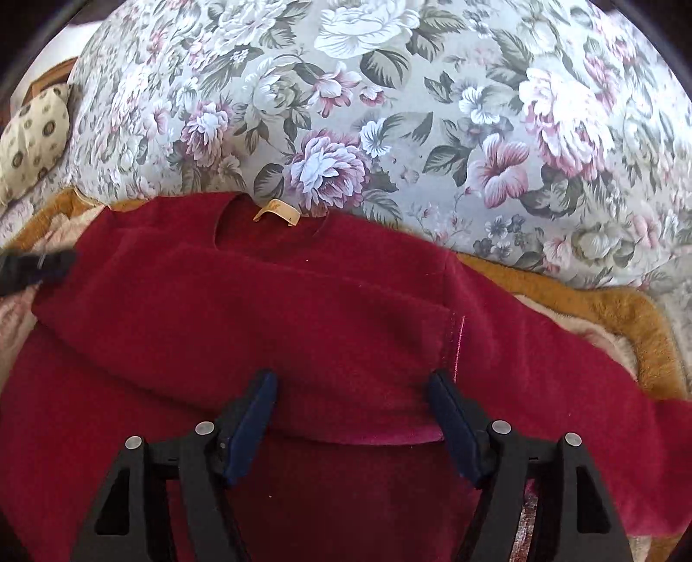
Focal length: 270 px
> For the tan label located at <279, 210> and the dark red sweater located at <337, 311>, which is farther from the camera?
the tan label
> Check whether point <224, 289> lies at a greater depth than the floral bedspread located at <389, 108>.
no
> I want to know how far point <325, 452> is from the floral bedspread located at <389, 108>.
approximately 9.8 in
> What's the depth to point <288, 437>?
approximately 4.1 in
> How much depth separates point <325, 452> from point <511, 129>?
approximately 2.4 in
